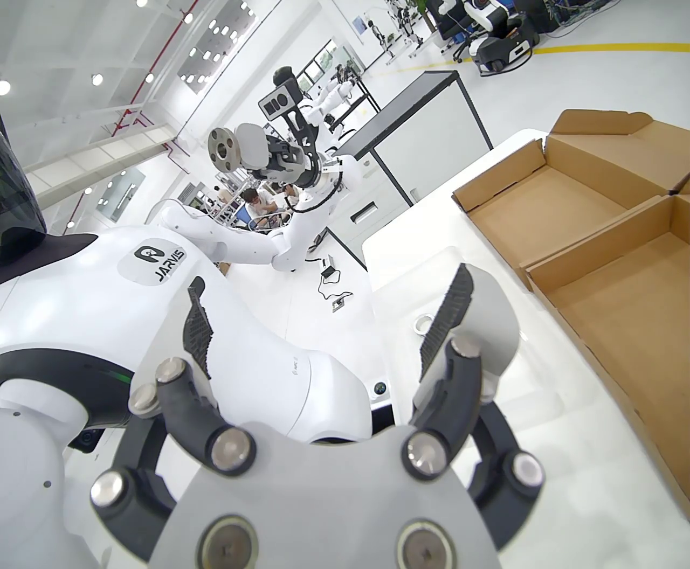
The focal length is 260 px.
Query: Estimate depth: point (103, 370). Measure in m. No need to be exact.
Result: 0.27
Query: What is the true 3D distance from point (520, 47) to point (347, 431) (m)? No need to be exact.
Result: 4.01
Query: Is point (333, 317) nearer than 1 metre to the camera or not? Reply YES or NO.
Result: NO.
